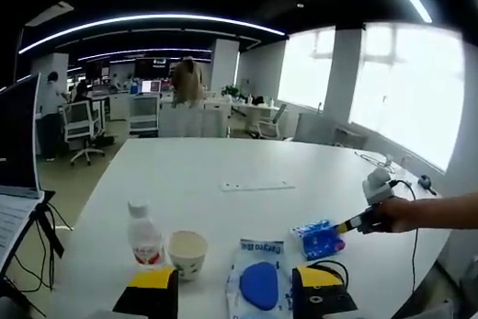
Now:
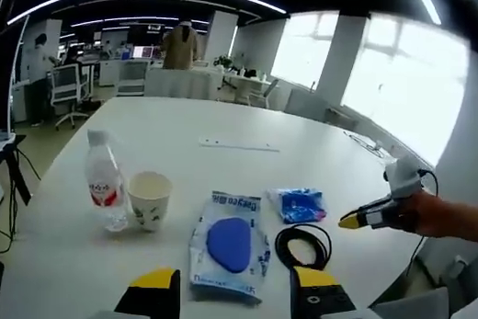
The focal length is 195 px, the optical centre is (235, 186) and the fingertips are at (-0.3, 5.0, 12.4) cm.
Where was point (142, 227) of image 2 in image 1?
[182, 278]
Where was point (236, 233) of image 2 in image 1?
[264, 275]
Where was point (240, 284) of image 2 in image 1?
out of view
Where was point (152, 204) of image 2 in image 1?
[191, 261]
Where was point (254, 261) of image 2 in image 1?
[281, 298]
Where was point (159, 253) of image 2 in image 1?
[200, 299]
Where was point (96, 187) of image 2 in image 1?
[141, 251]
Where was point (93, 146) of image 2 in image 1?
[135, 218]
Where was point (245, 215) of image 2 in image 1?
[271, 258]
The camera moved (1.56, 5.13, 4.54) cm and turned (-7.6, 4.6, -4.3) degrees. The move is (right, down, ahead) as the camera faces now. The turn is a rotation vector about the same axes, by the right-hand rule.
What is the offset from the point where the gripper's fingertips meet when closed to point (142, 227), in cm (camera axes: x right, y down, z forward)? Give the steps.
In image 1: (182, 278)
Lens distortion: too large to triangulate
Depth by eye ≈ 29.6 cm
Right of the camera ≈ -15.6 cm
Down from the camera ≈ 6.9 cm
Offset = (right, down, depth) - fingertips = (-15.6, 6.9, 29.6) - (-0.3, 5.0, 12.4) = (-15.3, 1.9, 17.2) cm
If I closed now, would that point be between the fingertips? no
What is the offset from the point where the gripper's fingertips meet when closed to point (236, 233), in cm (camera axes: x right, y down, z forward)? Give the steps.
In image 1: (264, 275)
Lens distortion: too large to triangulate
Depth by eye ≈ 33.6 cm
Right of the camera = (x - centre x) · depth / focal length = (236 - 235) · 33.6 / 195 = 0.2 cm
Down from the camera = (y - centre y) · depth / focal length = (233 - 186) · 33.6 / 195 = 8.1 cm
Offset = (right, down, depth) - fingertips = (0.2, 8.1, 33.6) - (-0.3, 5.0, 12.4) = (0.5, 3.1, 21.2) cm
If I closed now, would that point be between the fingertips? no
